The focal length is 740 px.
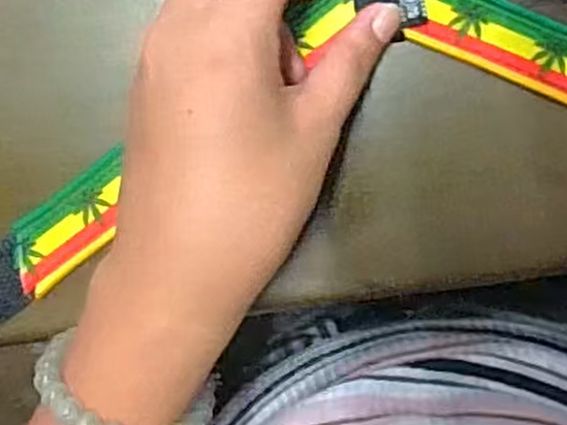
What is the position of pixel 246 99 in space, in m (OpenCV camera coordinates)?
(-0.011, -0.033, 0.209)

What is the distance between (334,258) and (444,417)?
7.1 centimetres

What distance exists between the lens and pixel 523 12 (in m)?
0.264

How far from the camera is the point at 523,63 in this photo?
26.5cm

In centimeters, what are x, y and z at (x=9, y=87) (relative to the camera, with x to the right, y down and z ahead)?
(-10.6, -4.9, 27.8)

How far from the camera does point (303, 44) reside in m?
0.268

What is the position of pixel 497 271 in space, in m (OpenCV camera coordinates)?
(0.078, 0.020, 0.281)

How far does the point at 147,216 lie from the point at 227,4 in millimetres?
67

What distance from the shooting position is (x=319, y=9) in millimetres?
265

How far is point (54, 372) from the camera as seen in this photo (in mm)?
243

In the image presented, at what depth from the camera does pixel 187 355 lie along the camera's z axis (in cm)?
22.8

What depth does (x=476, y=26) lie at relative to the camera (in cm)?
26.5

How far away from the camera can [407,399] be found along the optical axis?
29.5 cm

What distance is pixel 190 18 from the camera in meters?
0.213
